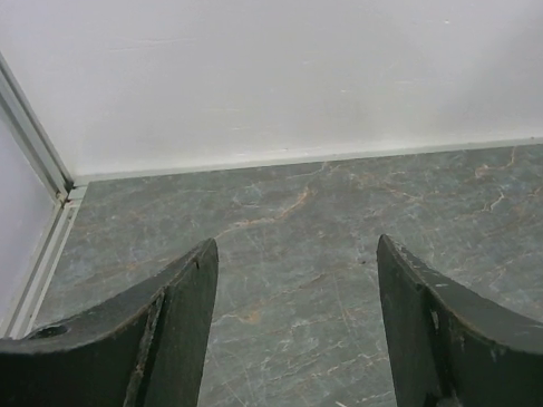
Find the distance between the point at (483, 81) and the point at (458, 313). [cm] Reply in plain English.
The straight-line distance between the point at (483, 81) and the point at (458, 313) is 65.0 centimeters.

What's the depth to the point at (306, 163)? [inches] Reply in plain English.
The point at (306, 163) is at a depth of 27.1 inches.

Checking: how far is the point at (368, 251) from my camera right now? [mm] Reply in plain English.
From the viewpoint of this photo, the point at (368, 251) is 556 millimeters away.

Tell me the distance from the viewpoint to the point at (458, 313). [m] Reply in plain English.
From the lens, the point at (458, 313) is about 0.081 meters away.

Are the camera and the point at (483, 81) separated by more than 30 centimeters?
yes

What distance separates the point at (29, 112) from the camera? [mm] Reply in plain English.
Seen from the camera, the point at (29, 112) lies at a depth of 649 millimeters.

